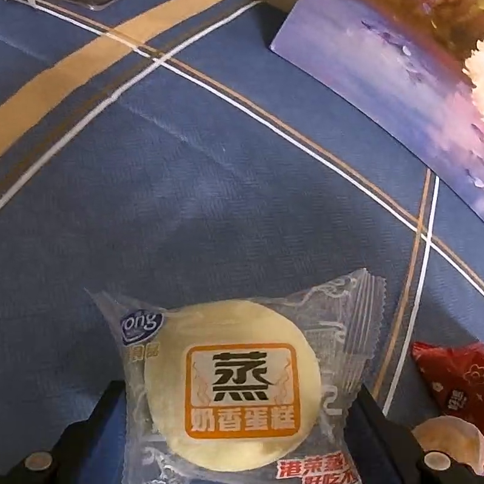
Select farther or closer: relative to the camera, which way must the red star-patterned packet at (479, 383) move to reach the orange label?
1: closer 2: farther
1
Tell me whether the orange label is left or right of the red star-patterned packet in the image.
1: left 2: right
1
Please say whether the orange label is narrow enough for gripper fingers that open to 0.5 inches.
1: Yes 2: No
2
